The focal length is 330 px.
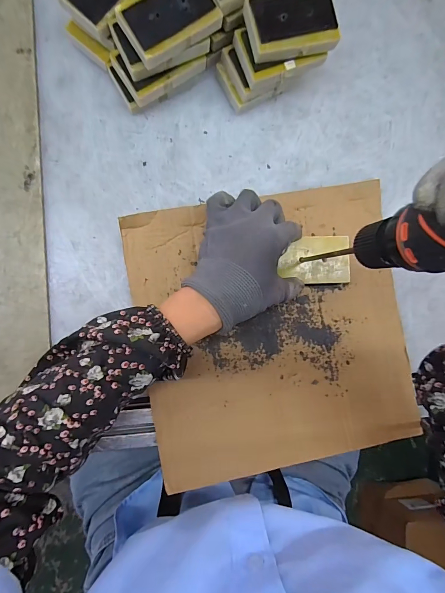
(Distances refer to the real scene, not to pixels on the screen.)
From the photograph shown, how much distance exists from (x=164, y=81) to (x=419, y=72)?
0.299 meters

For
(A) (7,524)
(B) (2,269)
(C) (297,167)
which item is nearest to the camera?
(A) (7,524)

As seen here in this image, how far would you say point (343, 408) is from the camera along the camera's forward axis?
0.366 m

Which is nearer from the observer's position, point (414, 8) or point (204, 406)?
point (204, 406)

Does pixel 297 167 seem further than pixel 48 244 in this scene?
Yes

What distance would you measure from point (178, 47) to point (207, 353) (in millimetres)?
291

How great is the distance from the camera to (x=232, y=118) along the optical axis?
36.5cm

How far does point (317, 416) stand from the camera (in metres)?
0.363

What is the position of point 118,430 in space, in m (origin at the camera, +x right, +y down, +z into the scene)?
(-0.109, 0.141, 0.338)

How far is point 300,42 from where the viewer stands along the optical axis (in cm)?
30.6

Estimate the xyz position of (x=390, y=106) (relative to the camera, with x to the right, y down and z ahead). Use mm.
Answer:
(195, -221, 391)

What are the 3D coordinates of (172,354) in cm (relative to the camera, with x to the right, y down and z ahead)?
(-3.9, 4.5, 25.2)

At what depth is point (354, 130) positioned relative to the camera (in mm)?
385

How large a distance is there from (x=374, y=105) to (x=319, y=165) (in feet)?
0.321

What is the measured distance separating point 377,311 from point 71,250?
34.2 centimetres

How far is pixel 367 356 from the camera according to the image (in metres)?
0.370

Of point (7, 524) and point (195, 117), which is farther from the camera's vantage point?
point (195, 117)

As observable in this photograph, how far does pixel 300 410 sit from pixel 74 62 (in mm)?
442

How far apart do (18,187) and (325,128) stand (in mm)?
339

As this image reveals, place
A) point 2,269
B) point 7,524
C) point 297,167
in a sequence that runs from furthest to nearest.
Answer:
point 297,167
point 2,269
point 7,524

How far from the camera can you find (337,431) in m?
0.364

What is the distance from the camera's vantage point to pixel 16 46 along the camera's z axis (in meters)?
0.338

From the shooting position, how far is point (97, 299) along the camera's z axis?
343mm
